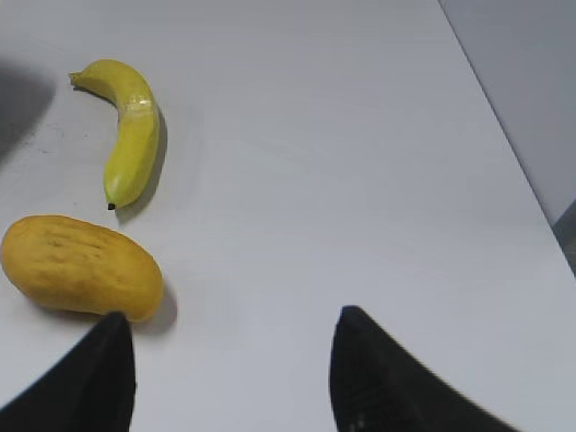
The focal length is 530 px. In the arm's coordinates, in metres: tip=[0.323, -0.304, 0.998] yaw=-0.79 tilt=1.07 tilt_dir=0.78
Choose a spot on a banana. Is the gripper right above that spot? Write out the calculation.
Banana: pixel (132, 130)
Going straight down, the gripper lands: below the picture
Offset right in the picture ≈ -0.078 m
Offset up in the picture ≈ 0.282 m
Picture right, in the arm's axes = (cos(yaw), sin(yaw)) = (cos(-0.79), sin(-0.79)) = (0.704, -0.710)
Picture up, in the arm's axes = (-sin(yaw), cos(yaw)) = (0.710, 0.704)
Move = offset right * picture right + offset up * picture up = -0.078 * (0.704, -0.710) + 0.282 * (0.710, 0.704) = (0.145, 0.254) m
Goal = tip + move = (0.323, -0.304) + (0.145, 0.254) = (0.468, -0.050) m
Length of the move = sqrt(0.145^2 + 0.254^2) = 0.292 m
Lined up (within 0.02 m)? 0.292 >= 0.02, so no
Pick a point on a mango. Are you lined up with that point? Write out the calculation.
Mango: pixel (81, 268)
Going straight down, the gripper lands: below the picture
Offset right in the picture ≈ -0.092 m
Offset up in the picture ≈ 0.136 m
Picture right, in the arm's axes = (cos(yaw), sin(yaw)) = (cos(-0.79), sin(-0.79)) = (0.704, -0.710)
Picture up, in the arm's axes = (-sin(yaw), cos(yaw)) = (0.710, 0.704)
Move = offset right * picture right + offset up * picture up = -0.092 * (0.704, -0.710) + 0.136 * (0.710, 0.704) = (0.032, 0.161) m
Goal = tip + move = (0.323, -0.304) + (0.032, 0.161) = (0.355, -0.143) m
Length of the move = sqrt(0.032^2 + 0.161^2) = 0.164 m
Lined up (within 0.02 m)? 0.164 >= 0.02, so no
